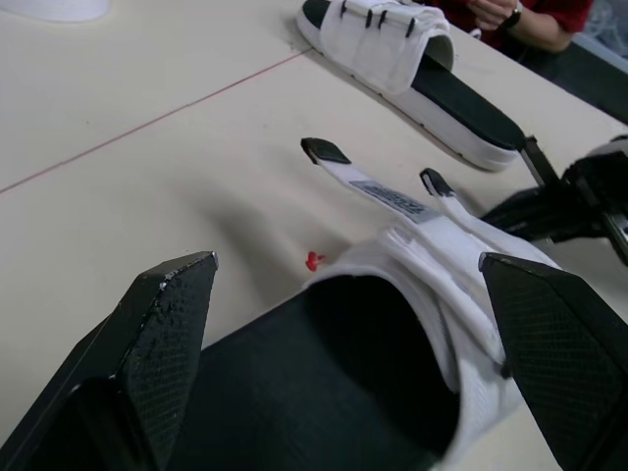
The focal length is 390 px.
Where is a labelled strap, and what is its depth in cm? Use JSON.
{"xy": [378, 39], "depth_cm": 33.8}
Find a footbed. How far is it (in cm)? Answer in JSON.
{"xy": [435, 82], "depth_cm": 35.6}
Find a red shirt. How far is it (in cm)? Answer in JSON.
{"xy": [570, 14], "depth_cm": 90.6}
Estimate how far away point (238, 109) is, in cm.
26.6
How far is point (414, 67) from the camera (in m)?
0.334
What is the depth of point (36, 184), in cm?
17.3
